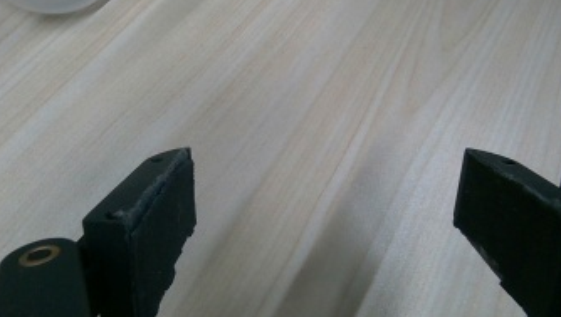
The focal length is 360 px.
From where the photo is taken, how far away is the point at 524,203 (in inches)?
2.84

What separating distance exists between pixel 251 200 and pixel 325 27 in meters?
0.087

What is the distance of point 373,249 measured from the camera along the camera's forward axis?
132 millimetres

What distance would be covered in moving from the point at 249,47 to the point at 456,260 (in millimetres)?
118

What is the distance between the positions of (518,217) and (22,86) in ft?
0.538

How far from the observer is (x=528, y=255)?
7.2 centimetres

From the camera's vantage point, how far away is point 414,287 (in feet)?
0.423

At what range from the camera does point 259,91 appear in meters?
0.149

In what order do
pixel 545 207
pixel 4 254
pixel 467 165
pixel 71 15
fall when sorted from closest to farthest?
pixel 545 207 < pixel 467 165 < pixel 4 254 < pixel 71 15

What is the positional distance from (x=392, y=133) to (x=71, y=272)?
124 millimetres

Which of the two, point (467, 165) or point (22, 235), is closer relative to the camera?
point (467, 165)

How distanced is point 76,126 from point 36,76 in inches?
1.07

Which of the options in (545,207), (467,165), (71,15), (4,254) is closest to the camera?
(545,207)

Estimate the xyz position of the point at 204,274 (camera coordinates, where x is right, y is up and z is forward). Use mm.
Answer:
(-25, -38, 123)

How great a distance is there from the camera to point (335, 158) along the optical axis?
142 mm

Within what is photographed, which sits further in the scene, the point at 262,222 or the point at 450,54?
the point at 450,54

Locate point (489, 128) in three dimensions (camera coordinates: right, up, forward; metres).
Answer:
(0.092, 0.013, 0.156)

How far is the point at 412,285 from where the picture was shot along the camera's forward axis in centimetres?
12.9

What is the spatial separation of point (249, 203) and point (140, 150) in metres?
0.045

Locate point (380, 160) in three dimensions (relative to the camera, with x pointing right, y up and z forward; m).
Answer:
(0.040, -0.001, 0.144)

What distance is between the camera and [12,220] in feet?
0.399

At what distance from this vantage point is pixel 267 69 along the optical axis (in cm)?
15.3
